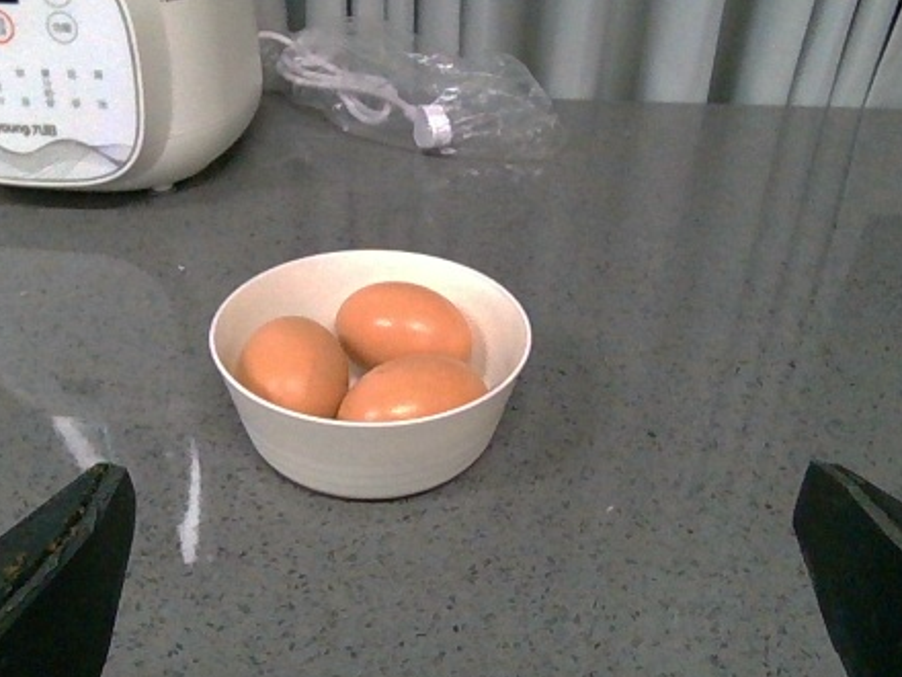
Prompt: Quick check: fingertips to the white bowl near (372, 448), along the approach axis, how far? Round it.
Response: 13 cm

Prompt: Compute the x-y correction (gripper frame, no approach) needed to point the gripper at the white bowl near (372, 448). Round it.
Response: left 1 cm, then down 10 cm

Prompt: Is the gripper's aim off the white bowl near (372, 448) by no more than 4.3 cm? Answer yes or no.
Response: no

